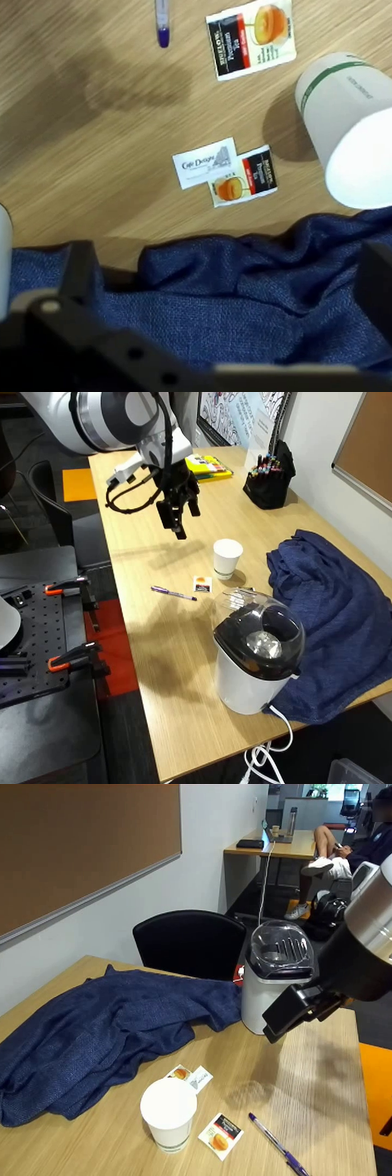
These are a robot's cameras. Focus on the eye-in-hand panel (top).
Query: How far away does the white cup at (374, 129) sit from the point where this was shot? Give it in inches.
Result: 13.2 inches
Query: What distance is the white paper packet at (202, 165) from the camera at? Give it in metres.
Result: 0.453 metres
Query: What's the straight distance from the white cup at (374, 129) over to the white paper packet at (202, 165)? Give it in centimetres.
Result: 16.2 centimetres
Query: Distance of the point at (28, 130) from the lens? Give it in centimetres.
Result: 40.1 centimetres
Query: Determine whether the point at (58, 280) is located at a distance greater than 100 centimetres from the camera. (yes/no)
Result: no
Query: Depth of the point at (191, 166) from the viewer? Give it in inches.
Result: 17.8 inches
